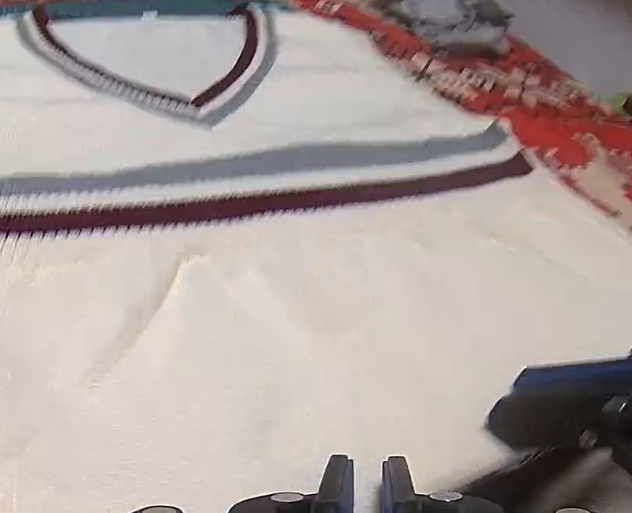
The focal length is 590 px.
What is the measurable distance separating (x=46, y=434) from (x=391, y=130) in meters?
0.259

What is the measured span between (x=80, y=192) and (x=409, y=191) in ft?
0.518

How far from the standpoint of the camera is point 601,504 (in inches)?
6.77

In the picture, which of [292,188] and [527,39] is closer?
[292,188]

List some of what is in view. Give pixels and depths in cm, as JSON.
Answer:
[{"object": "cream V-neck sweater", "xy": [218, 337], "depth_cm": 19.2}]

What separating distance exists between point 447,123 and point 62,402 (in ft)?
0.979

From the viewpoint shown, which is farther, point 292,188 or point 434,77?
point 434,77

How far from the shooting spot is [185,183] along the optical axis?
0.834 feet

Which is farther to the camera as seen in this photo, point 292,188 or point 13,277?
point 292,188

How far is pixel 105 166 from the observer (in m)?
0.253

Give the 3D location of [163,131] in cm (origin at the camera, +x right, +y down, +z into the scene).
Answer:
(-7.7, -6.4, 28.7)

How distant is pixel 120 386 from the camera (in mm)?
167

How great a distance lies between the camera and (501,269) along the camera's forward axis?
0.855 ft

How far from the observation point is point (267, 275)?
0.221 meters

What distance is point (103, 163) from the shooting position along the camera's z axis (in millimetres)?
253

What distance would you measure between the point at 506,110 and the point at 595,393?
344mm

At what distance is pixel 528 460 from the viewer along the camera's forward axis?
0.587 ft

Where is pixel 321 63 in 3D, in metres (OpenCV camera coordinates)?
(0.002, -0.140, 0.407)
